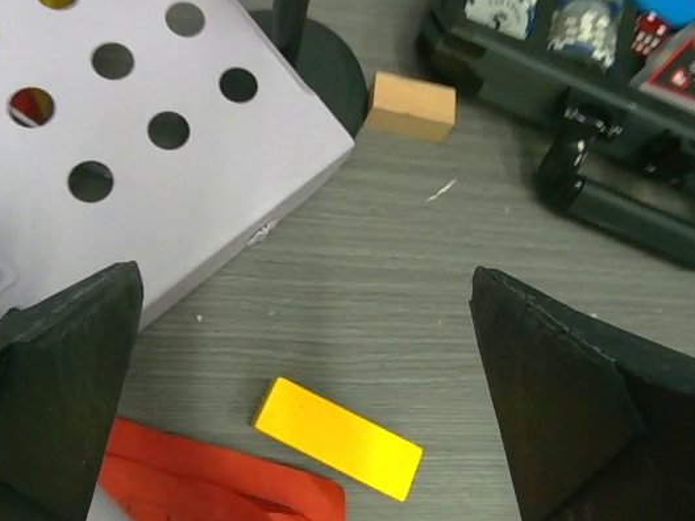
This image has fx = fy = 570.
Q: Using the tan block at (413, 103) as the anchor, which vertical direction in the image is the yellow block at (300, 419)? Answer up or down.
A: down
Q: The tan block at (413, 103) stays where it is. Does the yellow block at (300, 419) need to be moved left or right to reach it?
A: right
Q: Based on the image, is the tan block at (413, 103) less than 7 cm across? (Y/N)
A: Y
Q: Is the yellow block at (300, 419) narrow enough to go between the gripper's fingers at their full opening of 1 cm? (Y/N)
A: N
